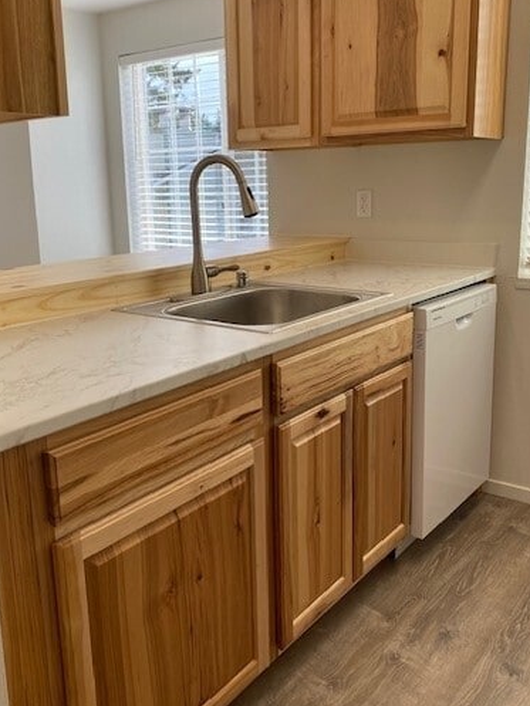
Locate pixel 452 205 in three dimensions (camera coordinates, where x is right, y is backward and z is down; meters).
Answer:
(0.71, -2.53, -0.56)

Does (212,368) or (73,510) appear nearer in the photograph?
(73,510)

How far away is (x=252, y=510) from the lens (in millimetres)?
1507

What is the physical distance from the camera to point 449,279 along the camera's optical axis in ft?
7.47

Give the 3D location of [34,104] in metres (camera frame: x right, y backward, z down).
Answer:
(-0.40, -1.15, -0.43)

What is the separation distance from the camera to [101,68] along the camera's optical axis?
4.50 m

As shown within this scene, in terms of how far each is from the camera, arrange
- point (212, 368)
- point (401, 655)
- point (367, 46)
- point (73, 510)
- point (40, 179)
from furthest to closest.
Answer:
point (40, 179) → point (367, 46) → point (401, 655) → point (212, 368) → point (73, 510)

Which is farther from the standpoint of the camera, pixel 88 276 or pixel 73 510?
pixel 88 276

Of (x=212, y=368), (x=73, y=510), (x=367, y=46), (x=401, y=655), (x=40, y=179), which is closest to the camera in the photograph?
(x=73, y=510)

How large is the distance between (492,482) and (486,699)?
1.13m

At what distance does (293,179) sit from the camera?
2.87m

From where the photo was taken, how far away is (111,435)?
115 cm

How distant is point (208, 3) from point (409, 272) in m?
2.46

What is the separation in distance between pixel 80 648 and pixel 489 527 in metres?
1.71

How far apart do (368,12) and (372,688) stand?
2048 millimetres

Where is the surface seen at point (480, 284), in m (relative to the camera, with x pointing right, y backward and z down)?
(0.79, -2.44, -0.25)

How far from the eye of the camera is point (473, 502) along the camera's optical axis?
8.67 ft

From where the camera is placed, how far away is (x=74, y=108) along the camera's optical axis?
4.39m

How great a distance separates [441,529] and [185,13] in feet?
10.9

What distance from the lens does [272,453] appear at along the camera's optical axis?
1577 mm

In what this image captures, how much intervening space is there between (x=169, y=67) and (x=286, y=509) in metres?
3.50

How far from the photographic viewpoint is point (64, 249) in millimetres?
4477

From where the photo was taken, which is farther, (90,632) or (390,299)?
(390,299)
